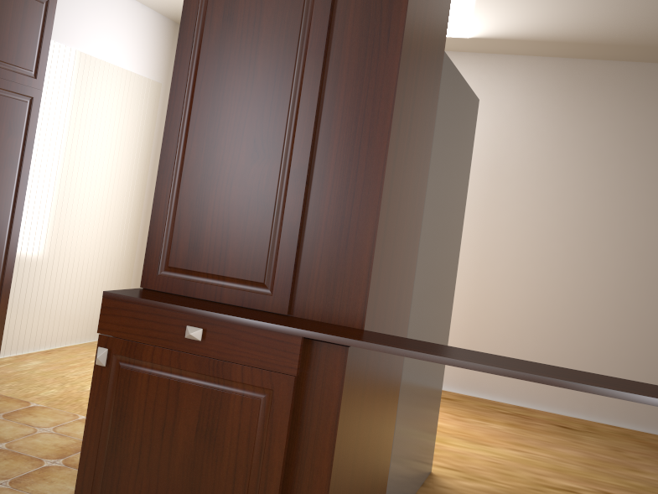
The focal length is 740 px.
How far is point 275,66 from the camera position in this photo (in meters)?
2.19

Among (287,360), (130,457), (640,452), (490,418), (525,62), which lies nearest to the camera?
(287,360)

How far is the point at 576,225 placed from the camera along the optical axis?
5106mm

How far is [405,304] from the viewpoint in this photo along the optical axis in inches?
101

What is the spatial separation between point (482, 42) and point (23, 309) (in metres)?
3.48

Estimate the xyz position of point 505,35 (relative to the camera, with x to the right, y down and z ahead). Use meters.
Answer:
(1.16, -1.39, 4.78)

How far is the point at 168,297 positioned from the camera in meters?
2.23

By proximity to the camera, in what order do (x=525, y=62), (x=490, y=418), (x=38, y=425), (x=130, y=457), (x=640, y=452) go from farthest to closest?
(x=525, y=62) → (x=490, y=418) → (x=640, y=452) → (x=38, y=425) → (x=130, y=457)

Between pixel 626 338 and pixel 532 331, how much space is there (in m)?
0.61

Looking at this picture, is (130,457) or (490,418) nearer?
(130,457)

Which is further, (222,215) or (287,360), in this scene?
(222,215)

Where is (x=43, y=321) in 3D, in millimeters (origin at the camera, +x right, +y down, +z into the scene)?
(-1841, 475, 4877)

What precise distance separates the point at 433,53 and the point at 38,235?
125 inches

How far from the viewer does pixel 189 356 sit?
2087 millimetres

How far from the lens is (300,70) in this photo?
2172 millimetres

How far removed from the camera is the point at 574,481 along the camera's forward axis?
3.69 metres

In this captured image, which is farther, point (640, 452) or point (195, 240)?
point (640, 452)

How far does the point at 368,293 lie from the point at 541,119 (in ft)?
11.6

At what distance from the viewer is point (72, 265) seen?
5.05 meters

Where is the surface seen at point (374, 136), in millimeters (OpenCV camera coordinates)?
(130, -318, 2111)

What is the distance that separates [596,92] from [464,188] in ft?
7.27

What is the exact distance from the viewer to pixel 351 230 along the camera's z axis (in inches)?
83.9

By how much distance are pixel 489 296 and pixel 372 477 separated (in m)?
3.05
